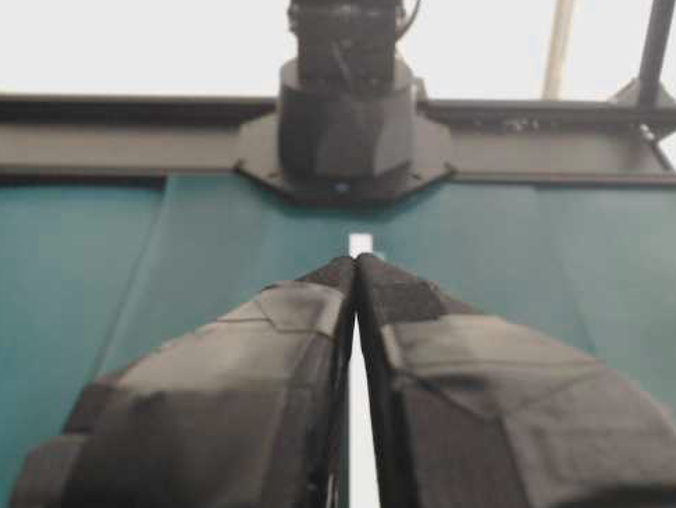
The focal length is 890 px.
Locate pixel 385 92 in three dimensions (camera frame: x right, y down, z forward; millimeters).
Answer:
(42, -142, 774)

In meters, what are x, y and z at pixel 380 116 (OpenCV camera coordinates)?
(0.037, -0.121, 0.773)

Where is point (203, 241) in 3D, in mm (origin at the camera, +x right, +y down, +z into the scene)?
(-108, -10, 716)

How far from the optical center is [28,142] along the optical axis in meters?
0.878

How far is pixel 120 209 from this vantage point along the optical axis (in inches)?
30.35

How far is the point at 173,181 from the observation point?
806 mm

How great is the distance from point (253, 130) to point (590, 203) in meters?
0.332

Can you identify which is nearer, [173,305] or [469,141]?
[173,305]

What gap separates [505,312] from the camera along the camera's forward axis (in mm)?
636

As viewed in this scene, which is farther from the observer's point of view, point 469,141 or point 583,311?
point 469,141

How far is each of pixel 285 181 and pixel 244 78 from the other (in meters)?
0.834

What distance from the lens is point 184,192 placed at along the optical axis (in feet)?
2.585

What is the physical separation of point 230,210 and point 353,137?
0.414 ft

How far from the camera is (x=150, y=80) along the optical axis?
62.49 inches

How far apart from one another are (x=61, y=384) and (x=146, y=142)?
363 millimetres

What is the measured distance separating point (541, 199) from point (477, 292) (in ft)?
0.557

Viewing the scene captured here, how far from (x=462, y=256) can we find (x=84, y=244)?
1.002 feet

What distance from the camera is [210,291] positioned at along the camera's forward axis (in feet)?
2.154

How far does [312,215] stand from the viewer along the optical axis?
753 millimetres

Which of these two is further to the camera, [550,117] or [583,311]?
[550,117]

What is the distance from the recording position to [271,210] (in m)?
0.760
